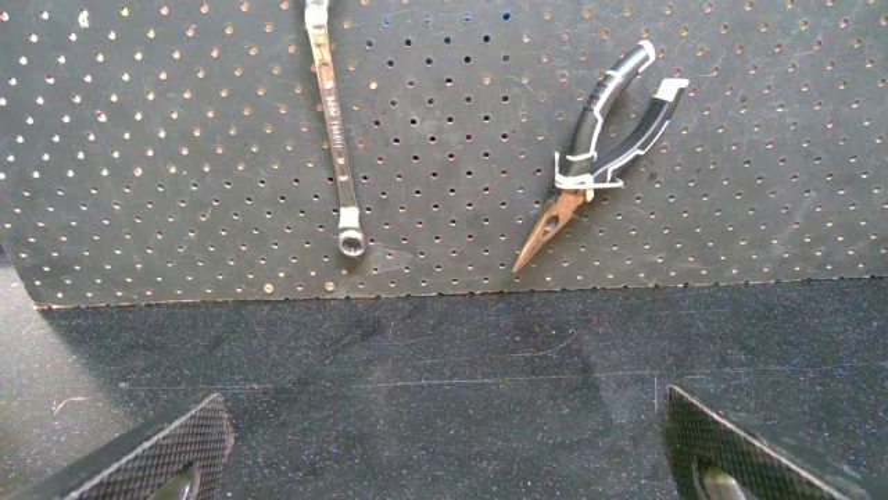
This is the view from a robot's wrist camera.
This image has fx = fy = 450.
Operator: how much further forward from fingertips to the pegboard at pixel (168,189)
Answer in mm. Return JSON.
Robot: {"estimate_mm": 241}
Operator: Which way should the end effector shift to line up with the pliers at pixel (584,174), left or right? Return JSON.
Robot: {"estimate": "right"}
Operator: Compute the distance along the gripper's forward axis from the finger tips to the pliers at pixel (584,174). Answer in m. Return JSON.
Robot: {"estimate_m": 0.225}
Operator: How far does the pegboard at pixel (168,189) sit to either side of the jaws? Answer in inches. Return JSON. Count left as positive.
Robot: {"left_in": 8.6}
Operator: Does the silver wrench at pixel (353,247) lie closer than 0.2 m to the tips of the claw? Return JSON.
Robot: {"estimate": false}
